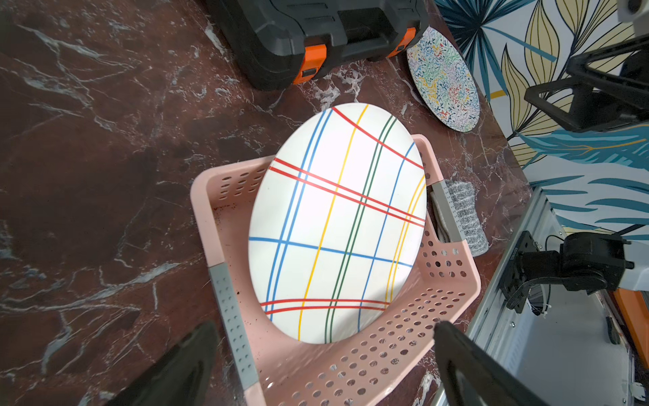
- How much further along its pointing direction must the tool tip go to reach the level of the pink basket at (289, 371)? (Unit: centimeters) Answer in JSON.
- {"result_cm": 7.7}
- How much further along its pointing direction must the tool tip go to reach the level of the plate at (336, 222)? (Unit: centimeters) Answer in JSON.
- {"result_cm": 15.0}
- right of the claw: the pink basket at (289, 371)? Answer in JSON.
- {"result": false}
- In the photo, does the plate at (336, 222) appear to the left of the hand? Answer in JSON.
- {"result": false}
